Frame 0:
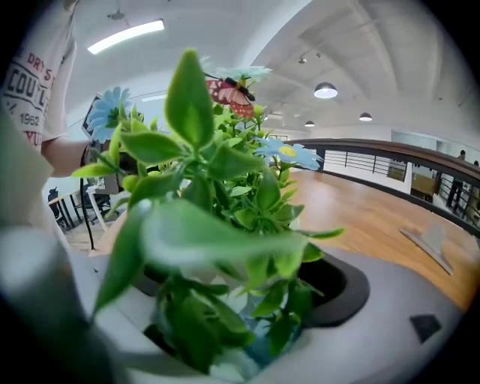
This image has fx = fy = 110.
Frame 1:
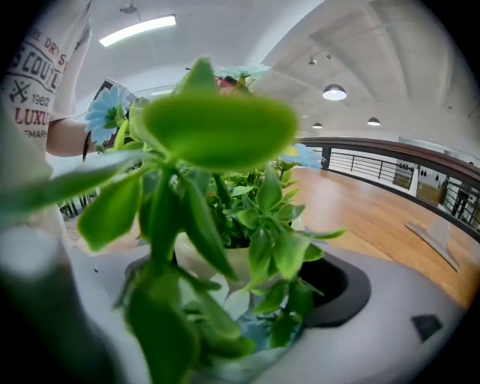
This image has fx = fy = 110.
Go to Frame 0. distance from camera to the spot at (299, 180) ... 50 cm
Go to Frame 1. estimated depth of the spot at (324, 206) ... 22 cm
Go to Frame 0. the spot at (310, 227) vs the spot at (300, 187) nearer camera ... the spot at (310, 227)
